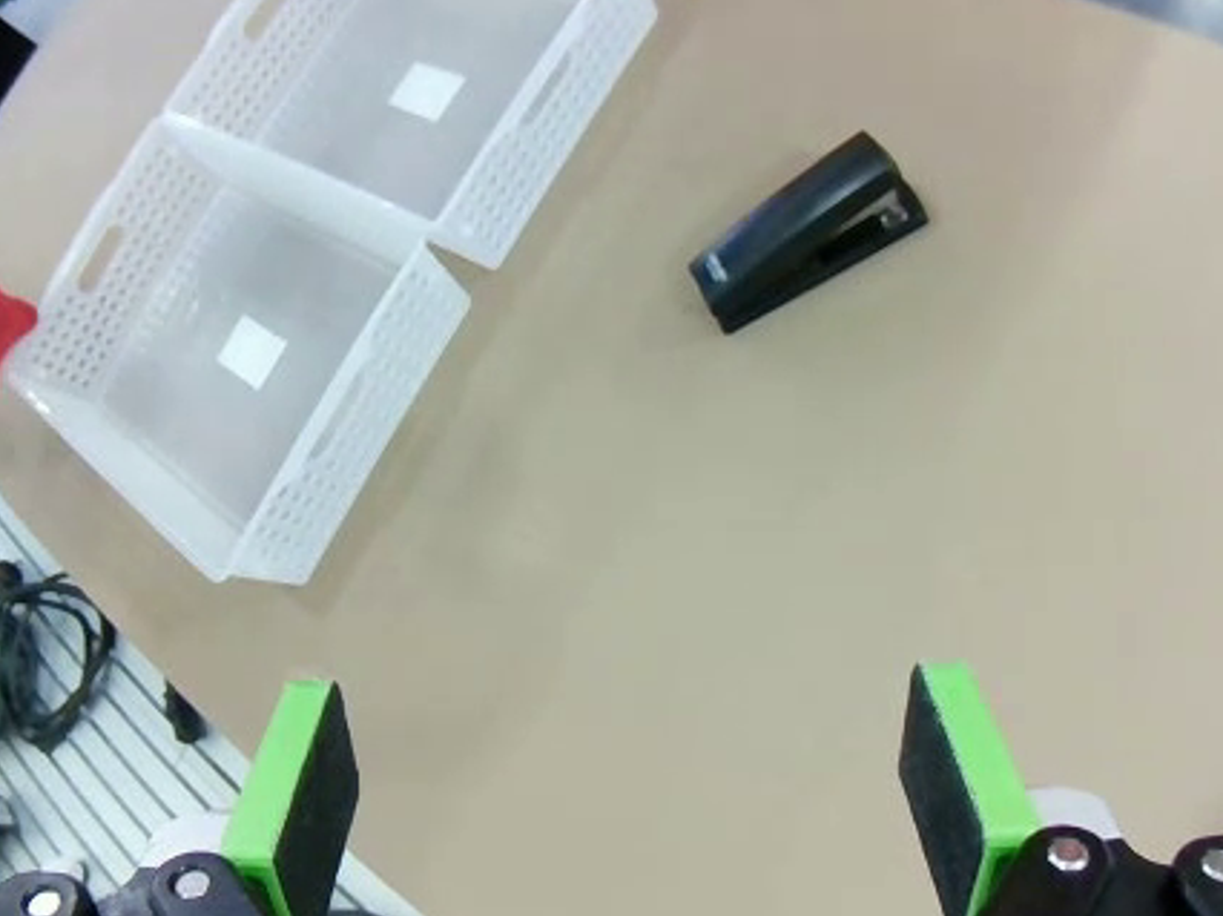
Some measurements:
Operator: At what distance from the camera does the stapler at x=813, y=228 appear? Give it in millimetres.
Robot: About 481 mm.
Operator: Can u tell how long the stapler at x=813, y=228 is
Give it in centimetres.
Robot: 11.0 cm end to end.
